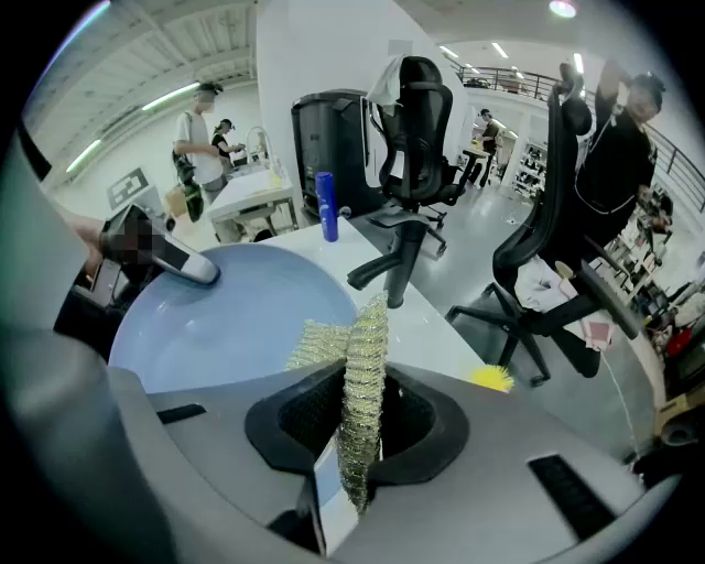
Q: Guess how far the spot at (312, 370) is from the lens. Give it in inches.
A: around 3.4 in
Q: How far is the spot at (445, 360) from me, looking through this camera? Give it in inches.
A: around 9.6 in
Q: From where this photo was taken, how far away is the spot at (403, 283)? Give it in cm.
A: around 26.9 cm
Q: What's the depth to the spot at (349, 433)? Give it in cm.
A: around 7.4 cm
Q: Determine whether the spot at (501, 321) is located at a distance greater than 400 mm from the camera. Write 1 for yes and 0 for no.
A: 1
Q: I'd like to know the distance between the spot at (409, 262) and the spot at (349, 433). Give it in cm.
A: around 21.0 cm
